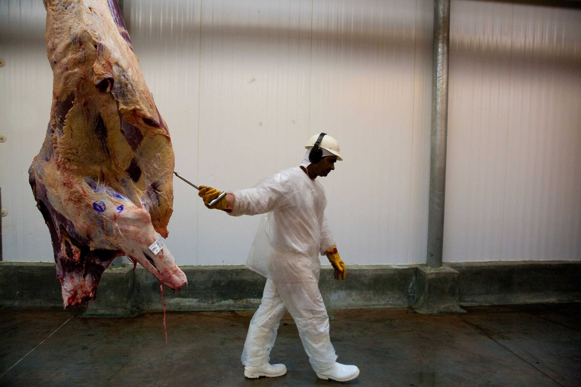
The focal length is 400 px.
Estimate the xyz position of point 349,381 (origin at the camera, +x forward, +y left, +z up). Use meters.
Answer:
(2.75, -0.41, -1.31)

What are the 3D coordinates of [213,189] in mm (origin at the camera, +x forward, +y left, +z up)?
(1963, 380, 17)

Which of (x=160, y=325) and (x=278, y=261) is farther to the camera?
(x=160, y=325)

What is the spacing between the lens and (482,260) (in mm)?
4578

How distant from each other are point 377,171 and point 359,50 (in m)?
1.30

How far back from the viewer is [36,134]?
3848mm

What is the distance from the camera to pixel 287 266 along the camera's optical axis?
99.2 inches

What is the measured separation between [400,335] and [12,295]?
371 centimetres

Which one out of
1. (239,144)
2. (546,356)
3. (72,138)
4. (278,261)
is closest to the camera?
(72,138)

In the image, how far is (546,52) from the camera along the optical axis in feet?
15.0

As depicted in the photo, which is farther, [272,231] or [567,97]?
[567,97]

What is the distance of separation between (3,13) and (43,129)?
1.14 m

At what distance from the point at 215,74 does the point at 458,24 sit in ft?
8.88

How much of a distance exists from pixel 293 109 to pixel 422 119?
144 cm

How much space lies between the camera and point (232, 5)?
3957 mm

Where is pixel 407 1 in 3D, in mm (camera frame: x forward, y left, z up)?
(4277, -1258, 2067)

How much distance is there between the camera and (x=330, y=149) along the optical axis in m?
2.59

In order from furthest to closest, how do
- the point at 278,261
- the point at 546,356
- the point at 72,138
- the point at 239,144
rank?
1. the point at 239,144
2. the point at 546,356
3. the point at 278,261
4. the point at 72,138

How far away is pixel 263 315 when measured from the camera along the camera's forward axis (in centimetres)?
270

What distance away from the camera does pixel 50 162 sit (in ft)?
5.25

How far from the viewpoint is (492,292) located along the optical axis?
14.9 feet

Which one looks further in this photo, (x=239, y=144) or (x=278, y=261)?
(x=239, y=144)

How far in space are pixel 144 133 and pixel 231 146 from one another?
2513 millimetres
